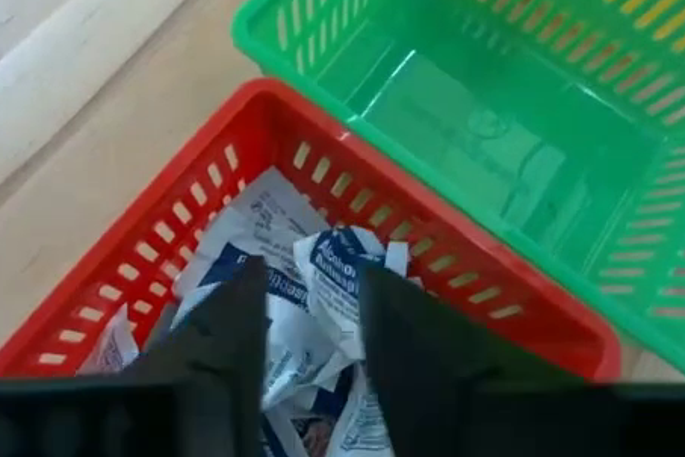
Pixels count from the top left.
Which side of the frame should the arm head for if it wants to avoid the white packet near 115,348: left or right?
right
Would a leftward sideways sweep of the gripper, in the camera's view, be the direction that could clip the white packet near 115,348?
yes
